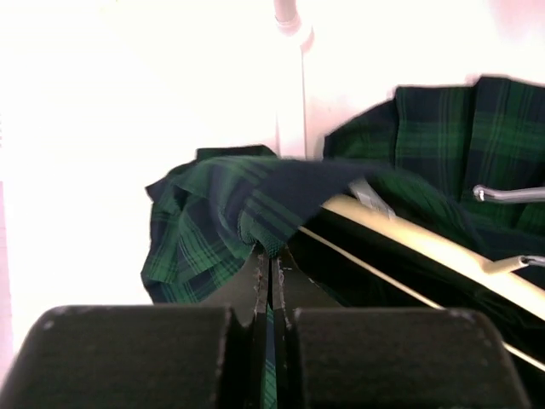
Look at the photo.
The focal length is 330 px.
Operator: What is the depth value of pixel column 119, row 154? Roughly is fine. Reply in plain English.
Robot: Maybe 43 centimetres.
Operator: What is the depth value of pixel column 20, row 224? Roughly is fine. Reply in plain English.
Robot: Maybe 46 centimetres.
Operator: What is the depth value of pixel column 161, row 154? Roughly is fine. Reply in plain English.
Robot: Maybe 43 centimetres.
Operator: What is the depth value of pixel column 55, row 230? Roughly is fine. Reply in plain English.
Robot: Maybe 45 centimetres.
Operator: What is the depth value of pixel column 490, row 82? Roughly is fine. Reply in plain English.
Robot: Maybe 32 centimetres.
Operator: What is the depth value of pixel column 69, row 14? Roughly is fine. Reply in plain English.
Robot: Maybe 39 centimetres.
